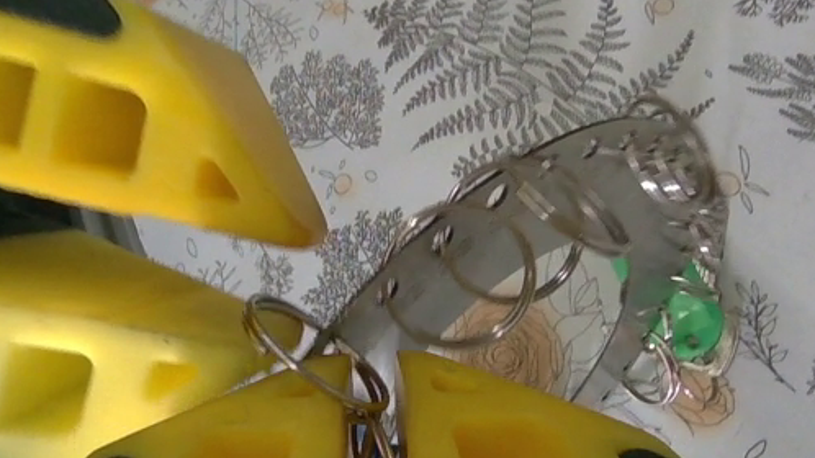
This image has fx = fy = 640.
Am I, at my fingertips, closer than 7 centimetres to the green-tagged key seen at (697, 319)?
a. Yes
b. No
b. No

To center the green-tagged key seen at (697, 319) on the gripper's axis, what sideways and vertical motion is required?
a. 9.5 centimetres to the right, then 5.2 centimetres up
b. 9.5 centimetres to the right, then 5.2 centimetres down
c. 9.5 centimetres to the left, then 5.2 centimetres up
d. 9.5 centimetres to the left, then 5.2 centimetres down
b. 9.5 centimetres to the right, then 5.2 centimetres down

